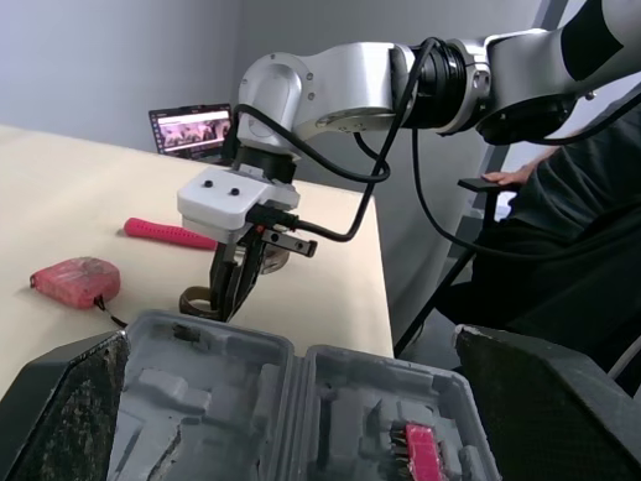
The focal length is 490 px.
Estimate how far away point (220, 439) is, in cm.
26.8
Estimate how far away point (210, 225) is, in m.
0.317
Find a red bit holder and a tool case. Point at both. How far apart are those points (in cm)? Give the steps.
Red bit holder: at (413, 444), depth ≈ 27.4 cm
Tool case: at (256, 466), depth ≈ 25.6 cm
Gap in the image plane ≈ 8.9 cm
Depth gap = 27.4 - 25.6 = 1.8 cm
Straight-line distance = sqrt(gap in the image plane^2 + depth gap^2) = sqrt(8.9^2 + 1.8^2) = 9.1 cm
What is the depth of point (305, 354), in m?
0.360
